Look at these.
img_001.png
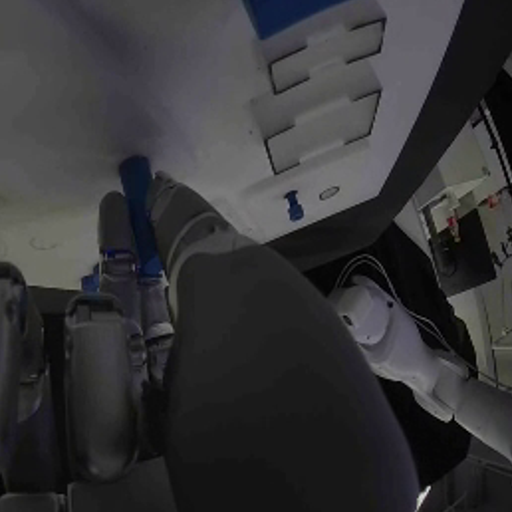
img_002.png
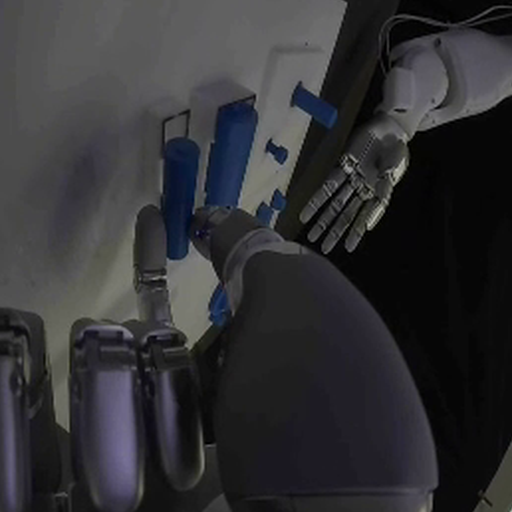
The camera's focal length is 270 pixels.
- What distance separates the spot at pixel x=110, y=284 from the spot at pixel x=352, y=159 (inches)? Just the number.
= 14.0
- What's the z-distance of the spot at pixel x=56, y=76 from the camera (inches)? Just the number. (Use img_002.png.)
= 2.8
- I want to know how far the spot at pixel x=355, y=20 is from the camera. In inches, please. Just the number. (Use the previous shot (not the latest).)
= 3.8
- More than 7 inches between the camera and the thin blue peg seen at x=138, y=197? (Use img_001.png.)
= no
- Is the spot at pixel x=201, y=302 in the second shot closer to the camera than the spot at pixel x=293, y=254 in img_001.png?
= yes
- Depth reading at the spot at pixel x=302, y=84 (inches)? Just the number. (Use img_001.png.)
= 4.6
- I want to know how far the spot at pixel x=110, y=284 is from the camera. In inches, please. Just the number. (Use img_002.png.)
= 6.0
